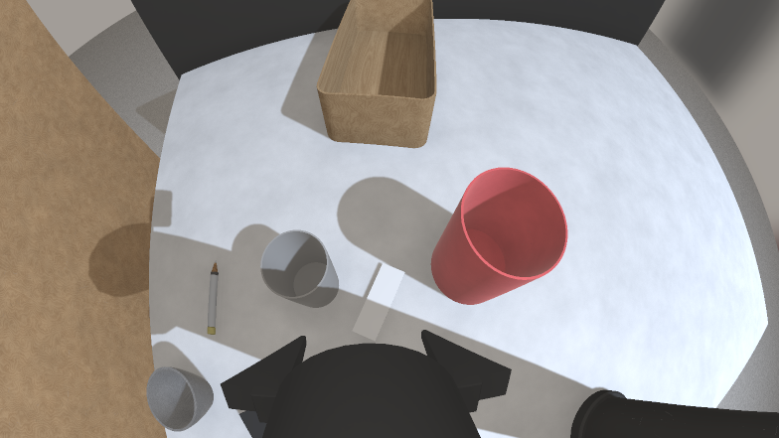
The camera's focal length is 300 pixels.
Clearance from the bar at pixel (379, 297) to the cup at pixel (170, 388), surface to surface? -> 6.7 inches
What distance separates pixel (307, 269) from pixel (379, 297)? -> 3.2 inches
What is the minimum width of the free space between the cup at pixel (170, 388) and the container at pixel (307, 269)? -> 5.2 inches
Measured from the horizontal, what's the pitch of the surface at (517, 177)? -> 90°
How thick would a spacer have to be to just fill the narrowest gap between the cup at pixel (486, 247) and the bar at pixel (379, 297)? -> 1.2 inches
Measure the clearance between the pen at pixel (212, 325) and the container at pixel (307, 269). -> 3.7 inches
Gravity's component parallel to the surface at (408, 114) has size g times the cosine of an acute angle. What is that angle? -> 0°
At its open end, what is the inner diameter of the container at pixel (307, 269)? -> 2.1 inches
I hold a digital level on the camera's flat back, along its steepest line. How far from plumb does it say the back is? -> 66°
